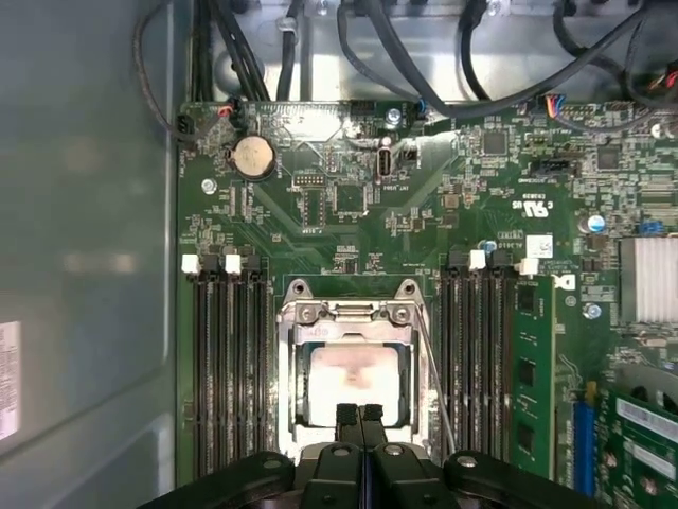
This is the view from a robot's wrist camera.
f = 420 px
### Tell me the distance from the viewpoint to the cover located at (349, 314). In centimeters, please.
20.7

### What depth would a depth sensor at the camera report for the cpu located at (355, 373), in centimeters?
20.4

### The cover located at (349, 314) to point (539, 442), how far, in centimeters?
10.2

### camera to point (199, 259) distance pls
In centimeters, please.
20.1

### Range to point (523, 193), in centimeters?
21.3

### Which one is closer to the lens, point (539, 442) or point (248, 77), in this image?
point (539, 442)

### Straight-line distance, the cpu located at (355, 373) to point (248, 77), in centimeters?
16.4

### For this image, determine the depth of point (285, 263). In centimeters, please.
21.4

